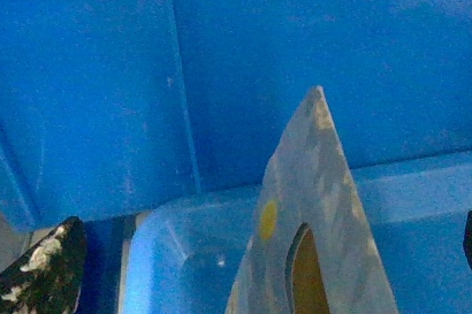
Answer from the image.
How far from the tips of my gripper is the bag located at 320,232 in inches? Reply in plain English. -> Distance from the claw tips to the bag located at 320,232 is estimated at 0.8 inches.
